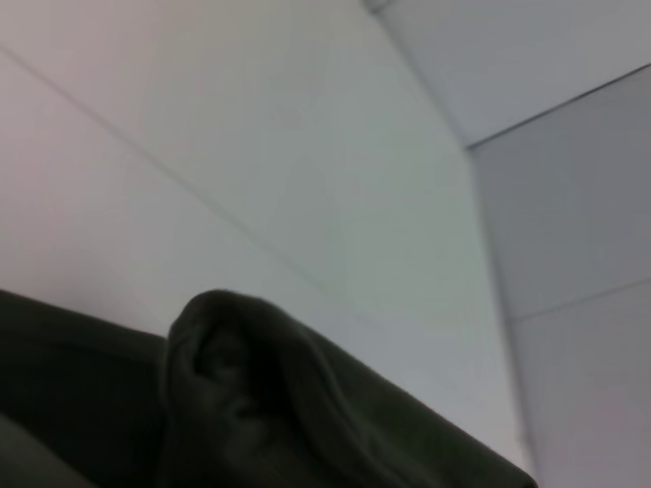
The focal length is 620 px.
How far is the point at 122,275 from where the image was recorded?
34.4 cm

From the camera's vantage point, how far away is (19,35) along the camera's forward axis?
0.34 m

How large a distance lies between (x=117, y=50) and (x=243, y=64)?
165mm

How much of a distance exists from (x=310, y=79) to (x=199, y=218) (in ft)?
1.04

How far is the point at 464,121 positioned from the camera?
1.20 meters

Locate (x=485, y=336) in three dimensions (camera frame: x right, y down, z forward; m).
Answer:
(0.248, 0.129, 0.923)

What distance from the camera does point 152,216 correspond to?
1.254 ft

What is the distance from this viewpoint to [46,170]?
1.065 ft

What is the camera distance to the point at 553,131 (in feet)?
3.83

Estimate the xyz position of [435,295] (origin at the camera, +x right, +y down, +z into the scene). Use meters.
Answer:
(0.150, 0.059, 0.793)

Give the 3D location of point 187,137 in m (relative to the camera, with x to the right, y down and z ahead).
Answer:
(-0.094, -0.080, 0.444)

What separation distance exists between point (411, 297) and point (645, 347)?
42.3 cm

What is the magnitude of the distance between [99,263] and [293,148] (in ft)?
0.94

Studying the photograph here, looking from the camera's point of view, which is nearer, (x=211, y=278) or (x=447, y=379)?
(x=211, y=278)

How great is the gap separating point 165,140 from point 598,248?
0.82 metres

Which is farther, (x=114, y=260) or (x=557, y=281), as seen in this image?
(x=557, y=281)

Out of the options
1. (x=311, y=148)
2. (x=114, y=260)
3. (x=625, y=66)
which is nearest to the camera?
(x=114, y=260)

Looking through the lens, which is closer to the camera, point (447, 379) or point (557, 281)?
point (447, 379)

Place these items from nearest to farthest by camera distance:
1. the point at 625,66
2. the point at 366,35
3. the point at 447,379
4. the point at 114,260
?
the point at 114,260, the point at 447,379, the point at 366,35, the point at 625,66

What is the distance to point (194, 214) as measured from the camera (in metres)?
0.42

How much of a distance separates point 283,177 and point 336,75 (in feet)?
0.85

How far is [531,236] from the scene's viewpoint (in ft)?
3.60

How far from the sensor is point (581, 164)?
1106 mm
